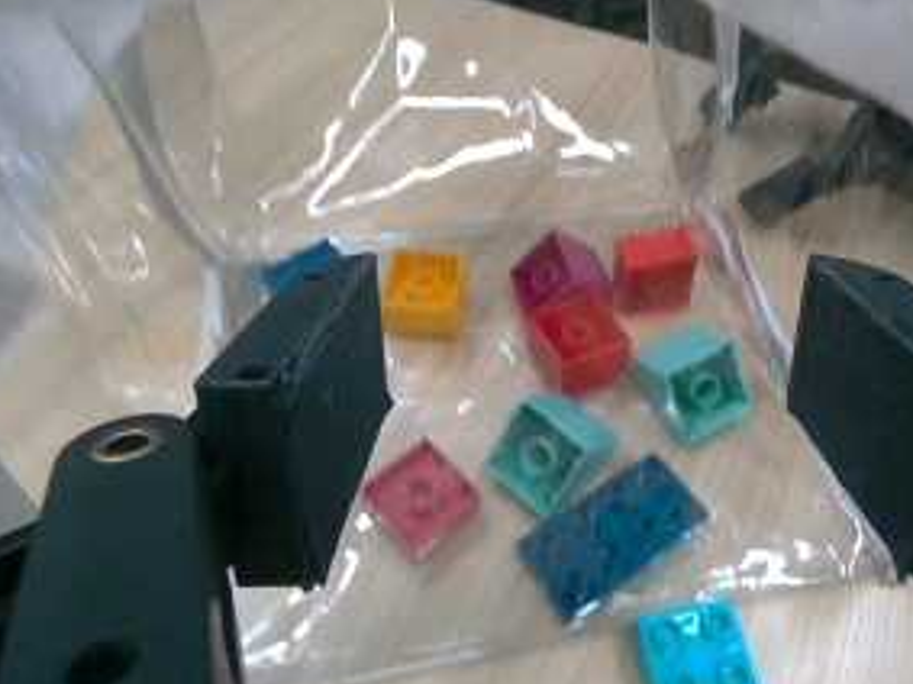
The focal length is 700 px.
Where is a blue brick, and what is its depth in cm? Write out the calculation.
Pixel: (591, 546)
Opposite edges: (541, 585), (681, 480)
Span in the image = √((681 − 541)² + (585 − 480)²) = 175 px
Real span ≈ 6.3 cm
Distance = focal length × real span ÷ span in the image = 700 × 6.3 ÷ 175 = 25.2 cm
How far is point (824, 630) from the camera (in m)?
0.24
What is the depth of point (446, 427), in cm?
28.0
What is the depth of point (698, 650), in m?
0.21
